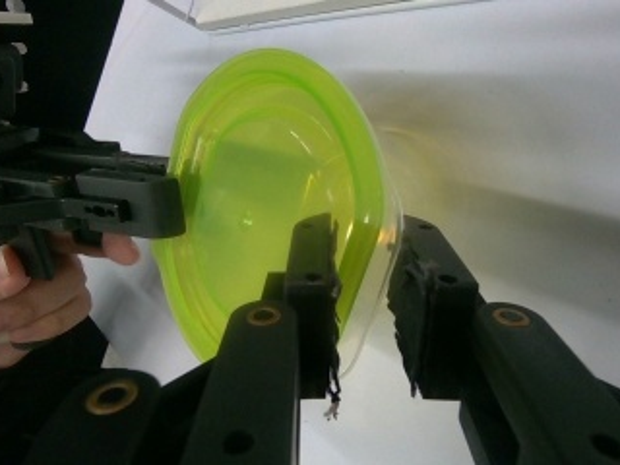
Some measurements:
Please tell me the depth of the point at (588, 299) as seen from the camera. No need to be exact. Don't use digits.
one hundred nineteen millimetres

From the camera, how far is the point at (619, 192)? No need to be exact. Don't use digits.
one hundred eighteen millimetres

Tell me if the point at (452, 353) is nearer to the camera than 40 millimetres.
no

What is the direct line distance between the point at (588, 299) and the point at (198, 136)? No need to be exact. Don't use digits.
one hundred thirty-seven millimetres

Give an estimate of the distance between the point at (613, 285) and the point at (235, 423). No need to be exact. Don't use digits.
one hundred sixteen millimetres

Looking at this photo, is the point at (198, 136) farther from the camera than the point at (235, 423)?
yes

